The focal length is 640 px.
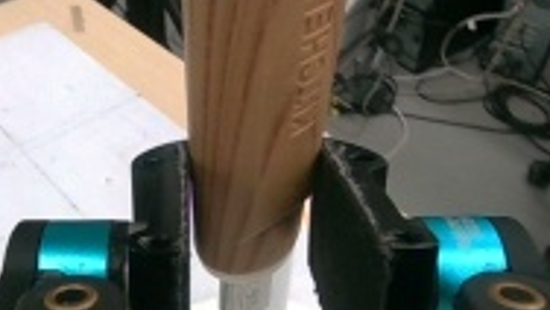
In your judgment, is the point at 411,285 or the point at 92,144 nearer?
the point at 411,285

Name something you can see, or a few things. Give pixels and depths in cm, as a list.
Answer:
- wooden handle (270, 27): 8.4 cm

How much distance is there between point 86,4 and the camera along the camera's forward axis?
2.580ft

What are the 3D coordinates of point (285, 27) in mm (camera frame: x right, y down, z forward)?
(1, -17, 84)

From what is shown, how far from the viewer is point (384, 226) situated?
0.081 m

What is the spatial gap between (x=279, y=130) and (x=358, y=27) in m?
1.776

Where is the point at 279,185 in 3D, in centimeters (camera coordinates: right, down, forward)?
(0.0, 0.5, 10.0)

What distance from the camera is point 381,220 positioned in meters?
0.082

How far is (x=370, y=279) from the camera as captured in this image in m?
0.081

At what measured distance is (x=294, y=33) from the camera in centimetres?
8.5

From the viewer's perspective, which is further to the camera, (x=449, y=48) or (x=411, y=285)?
(x=449, y=48)

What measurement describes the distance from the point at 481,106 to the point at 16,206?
1431mm

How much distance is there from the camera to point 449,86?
1.779m

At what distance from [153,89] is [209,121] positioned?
0.577 metres

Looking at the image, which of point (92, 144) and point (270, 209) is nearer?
point (270, 209)

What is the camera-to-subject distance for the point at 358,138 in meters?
1.595

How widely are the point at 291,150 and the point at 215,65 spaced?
1.8 centimetres

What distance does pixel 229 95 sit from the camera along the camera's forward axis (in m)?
0.090
